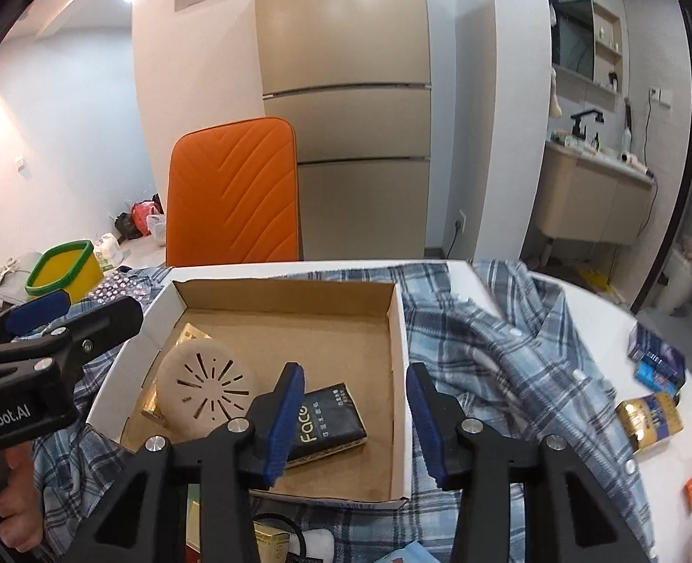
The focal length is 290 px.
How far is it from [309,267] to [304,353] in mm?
141

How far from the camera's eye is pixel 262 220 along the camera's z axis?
52.1 cm

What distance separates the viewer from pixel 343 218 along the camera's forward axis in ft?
3.270

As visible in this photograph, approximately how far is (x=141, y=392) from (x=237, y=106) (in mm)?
1404

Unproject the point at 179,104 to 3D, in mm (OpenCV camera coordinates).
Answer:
(-874, -935, 1127)

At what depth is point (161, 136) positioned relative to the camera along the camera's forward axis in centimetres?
122.6

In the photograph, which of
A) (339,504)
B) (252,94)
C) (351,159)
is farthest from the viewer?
(252,94)

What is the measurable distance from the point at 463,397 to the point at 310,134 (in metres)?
0.853

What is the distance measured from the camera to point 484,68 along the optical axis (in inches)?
30.58

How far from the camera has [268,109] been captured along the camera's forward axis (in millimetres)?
767

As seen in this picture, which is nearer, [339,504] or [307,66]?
[339,504]

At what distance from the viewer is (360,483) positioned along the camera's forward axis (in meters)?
0.155

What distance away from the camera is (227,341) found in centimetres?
25.6

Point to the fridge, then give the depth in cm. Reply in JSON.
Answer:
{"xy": [345, 117], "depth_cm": 78.4}

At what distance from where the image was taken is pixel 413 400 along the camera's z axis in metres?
0.100

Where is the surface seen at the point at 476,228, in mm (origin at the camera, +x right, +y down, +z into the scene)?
(536, -224, 1099)

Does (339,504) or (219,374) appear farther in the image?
(219,374)

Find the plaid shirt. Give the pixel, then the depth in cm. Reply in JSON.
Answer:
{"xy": [512, 335], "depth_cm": 22.2}

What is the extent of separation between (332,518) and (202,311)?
0.242m
